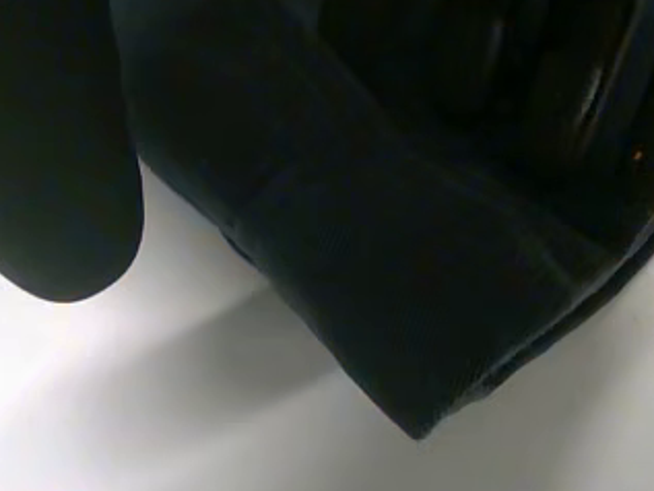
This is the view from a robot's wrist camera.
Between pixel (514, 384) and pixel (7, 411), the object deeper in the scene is pixel (514, 384).
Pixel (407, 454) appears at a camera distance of 15.9 centimeters.
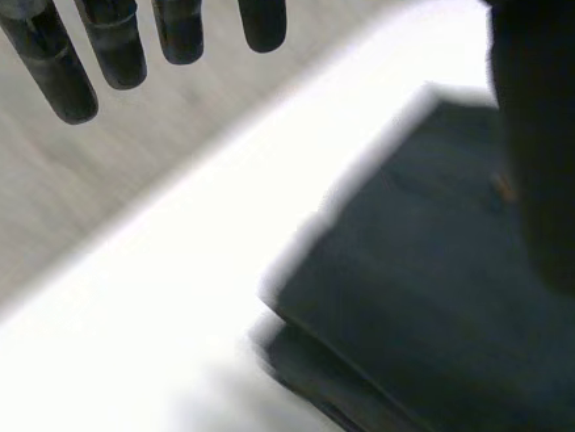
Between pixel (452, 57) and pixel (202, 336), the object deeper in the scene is pixel (452, 57).
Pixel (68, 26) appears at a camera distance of 59.0 centimeters.
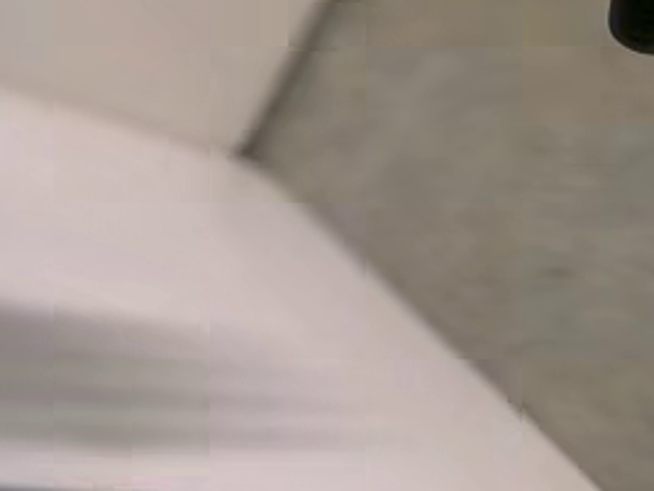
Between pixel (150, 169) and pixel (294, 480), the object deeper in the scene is pixel (150, 169).
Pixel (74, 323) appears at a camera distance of 47.9 centimeters.
